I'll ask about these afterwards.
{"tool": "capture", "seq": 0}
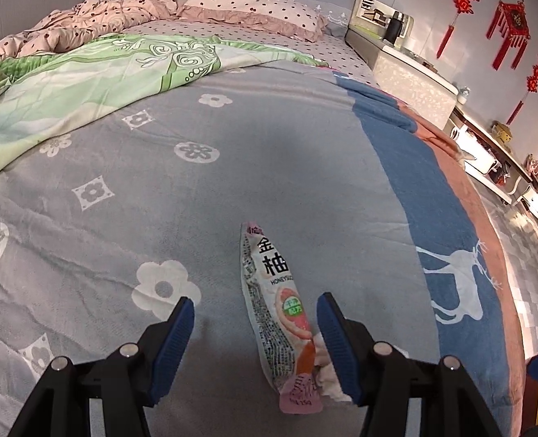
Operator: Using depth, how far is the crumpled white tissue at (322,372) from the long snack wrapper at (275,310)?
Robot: 2.0 inches.
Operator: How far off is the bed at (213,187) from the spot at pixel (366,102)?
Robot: 13.9 inches.
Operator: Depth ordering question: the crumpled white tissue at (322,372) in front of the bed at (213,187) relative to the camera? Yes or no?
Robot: Yes.
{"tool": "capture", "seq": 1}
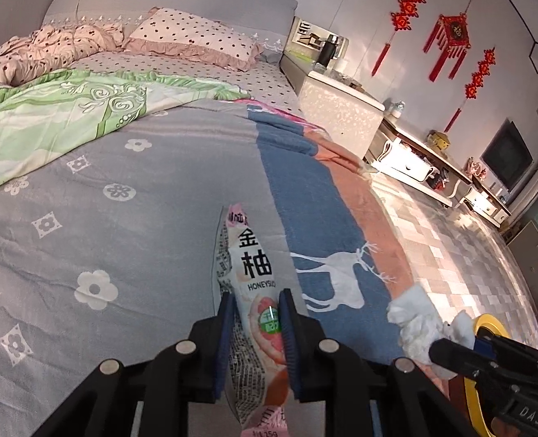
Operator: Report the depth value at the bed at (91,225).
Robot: 9.6 inches.
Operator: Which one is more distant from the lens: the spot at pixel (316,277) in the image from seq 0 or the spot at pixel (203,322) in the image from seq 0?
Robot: The spot at pixel (316,277) in the image from seq 0.
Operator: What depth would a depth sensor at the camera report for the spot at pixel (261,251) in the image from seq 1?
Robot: 5.2 inches.
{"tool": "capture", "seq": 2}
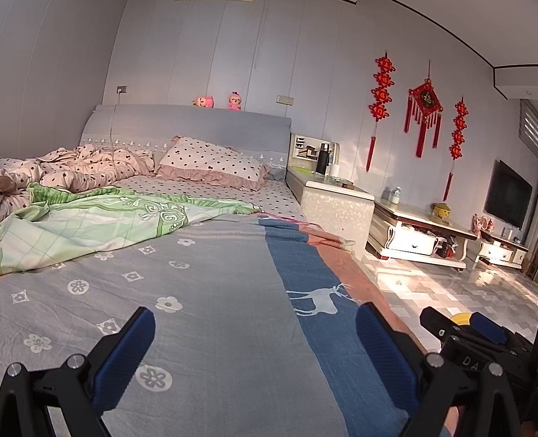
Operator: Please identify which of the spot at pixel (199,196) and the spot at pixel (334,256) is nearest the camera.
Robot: The spot at pixel (334,256).
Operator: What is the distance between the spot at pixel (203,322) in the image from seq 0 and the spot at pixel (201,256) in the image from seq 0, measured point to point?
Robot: 1.9 inches.
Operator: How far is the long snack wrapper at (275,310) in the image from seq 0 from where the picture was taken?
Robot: 5.8 inches.
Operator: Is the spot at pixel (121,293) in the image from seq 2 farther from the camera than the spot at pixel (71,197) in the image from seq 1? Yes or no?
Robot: Yes.
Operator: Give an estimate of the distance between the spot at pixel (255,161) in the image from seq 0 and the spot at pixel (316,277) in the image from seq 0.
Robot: 5.2 inches.
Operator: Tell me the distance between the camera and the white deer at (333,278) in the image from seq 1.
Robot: 11.7 inches.
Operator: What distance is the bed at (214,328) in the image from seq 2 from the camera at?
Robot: 14.1 inches.
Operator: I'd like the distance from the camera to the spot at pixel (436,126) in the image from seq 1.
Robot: 91.8 inches.
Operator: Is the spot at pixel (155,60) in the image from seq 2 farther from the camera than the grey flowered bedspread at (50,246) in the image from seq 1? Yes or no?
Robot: Yes.
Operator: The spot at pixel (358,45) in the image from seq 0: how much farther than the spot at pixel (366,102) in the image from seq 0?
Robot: 25.6 inches.
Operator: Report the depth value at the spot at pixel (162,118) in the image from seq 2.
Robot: 79.0 inches.
